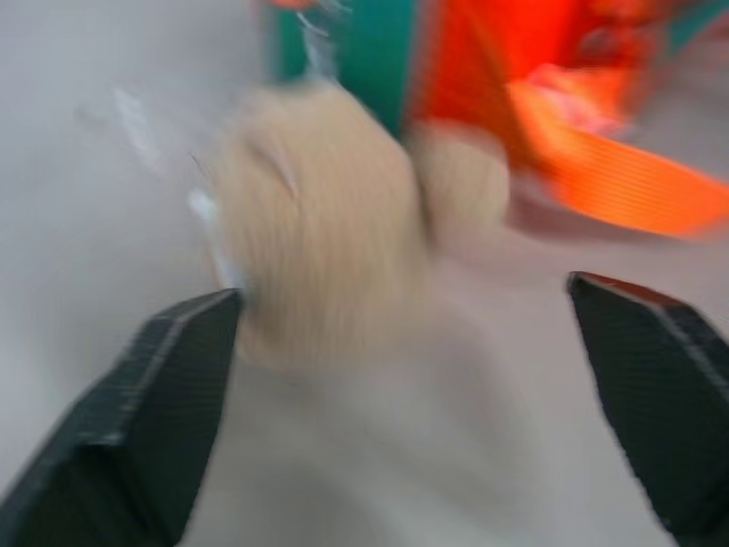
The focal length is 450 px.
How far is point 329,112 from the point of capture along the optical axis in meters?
0.112

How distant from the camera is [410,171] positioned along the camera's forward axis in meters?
0.111

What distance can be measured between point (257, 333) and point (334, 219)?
32mm

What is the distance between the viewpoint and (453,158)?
116 mm

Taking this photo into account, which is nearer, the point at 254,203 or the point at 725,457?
the point at 725,457

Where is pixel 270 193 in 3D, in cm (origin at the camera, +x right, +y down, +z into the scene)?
(-2.1, -1.8, 9.9)

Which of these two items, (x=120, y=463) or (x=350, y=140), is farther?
(x=350, y=140)

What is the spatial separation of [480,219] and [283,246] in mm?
49

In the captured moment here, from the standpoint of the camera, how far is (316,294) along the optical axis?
0.330ft

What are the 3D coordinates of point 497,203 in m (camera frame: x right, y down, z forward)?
(0.034, -0.018, 0.115)

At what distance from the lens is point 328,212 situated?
99 millimetres

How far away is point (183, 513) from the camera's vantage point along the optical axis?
69 mm

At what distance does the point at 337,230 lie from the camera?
0.099 meters

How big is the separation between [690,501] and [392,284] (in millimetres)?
67

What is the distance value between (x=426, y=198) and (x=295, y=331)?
4.6cm

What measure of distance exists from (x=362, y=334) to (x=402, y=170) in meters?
0.041

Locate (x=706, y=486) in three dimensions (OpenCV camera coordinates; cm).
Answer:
(4.8, 2.9, 6.2)

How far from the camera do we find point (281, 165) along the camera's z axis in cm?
10.0

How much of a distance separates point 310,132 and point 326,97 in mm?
16

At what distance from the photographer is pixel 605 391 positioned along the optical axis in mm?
87

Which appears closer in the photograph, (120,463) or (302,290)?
(120,463)
